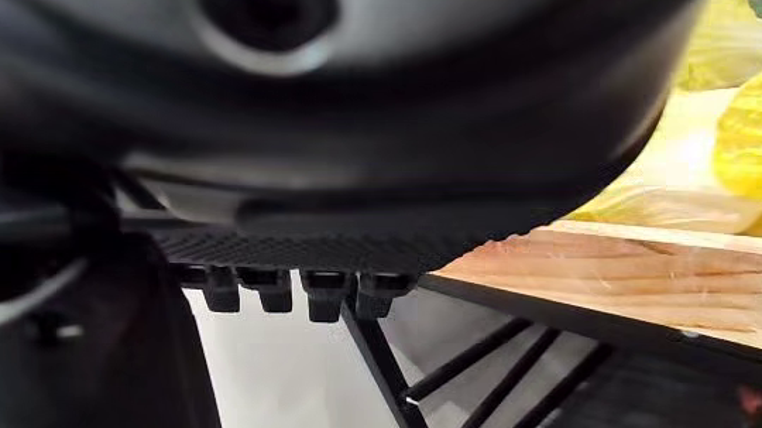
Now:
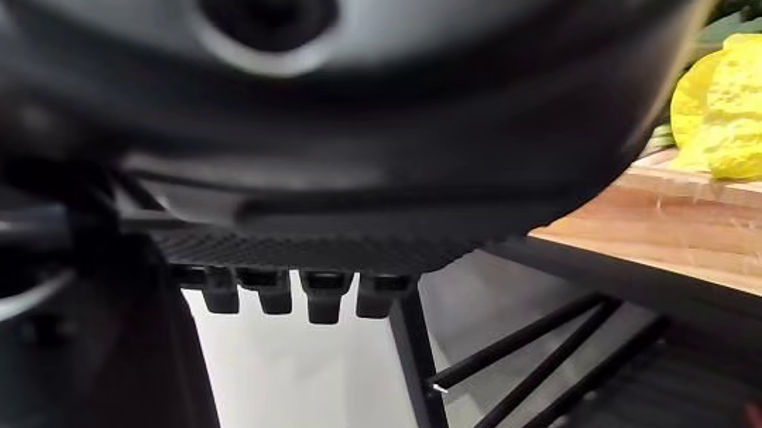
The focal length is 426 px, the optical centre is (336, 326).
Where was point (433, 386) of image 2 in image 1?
[407, 399]
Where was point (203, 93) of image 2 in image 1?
on the gripper
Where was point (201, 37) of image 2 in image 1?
on the gripper
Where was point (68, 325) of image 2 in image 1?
on the gripper
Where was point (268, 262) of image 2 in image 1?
on the gripper
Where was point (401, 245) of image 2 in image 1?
on the gripper
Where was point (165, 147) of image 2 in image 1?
on the gripper
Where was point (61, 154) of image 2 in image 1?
on the gripper
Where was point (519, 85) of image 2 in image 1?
on the gripper
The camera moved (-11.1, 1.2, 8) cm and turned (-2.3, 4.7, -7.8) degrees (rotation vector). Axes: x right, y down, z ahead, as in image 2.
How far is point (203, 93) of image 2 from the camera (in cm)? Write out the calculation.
In image 1: it moves with the camera, so can't triangulate
Depth by eye: about 4.6 cm
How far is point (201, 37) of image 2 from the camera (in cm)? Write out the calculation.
In image 1: it moves with the camera, so can't triangulate
Depth by eye: about 4.2 cm
